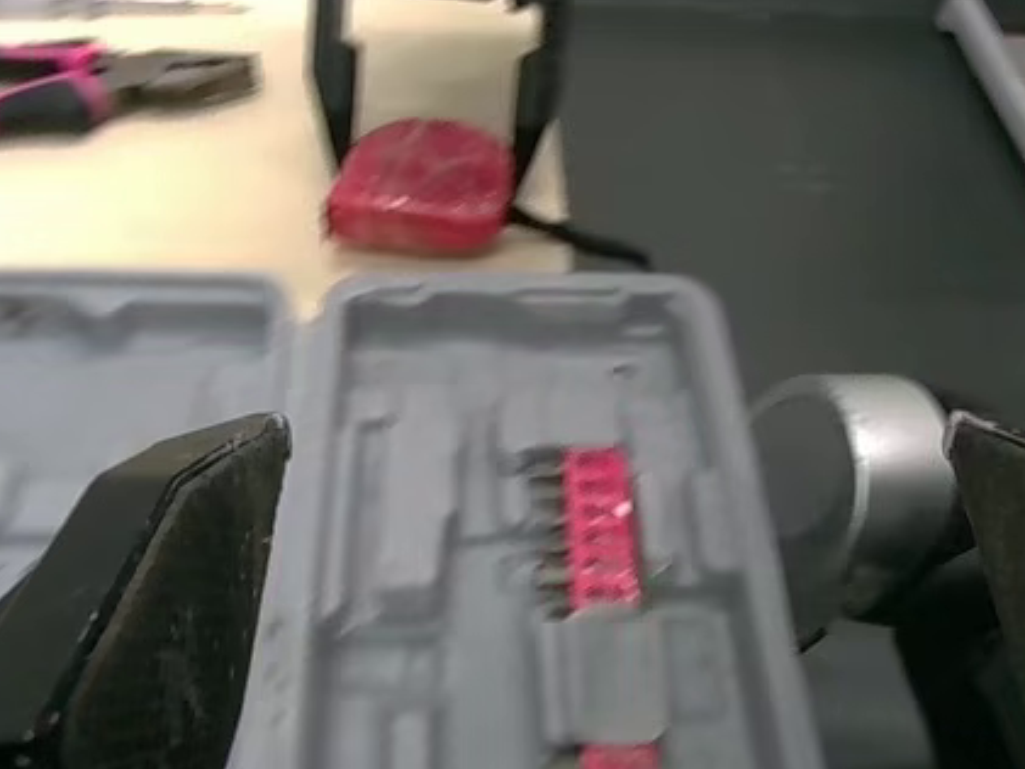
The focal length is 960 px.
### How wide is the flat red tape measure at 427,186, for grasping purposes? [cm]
6.0 centimetres.

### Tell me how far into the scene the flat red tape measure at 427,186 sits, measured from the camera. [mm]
319 millimetres.

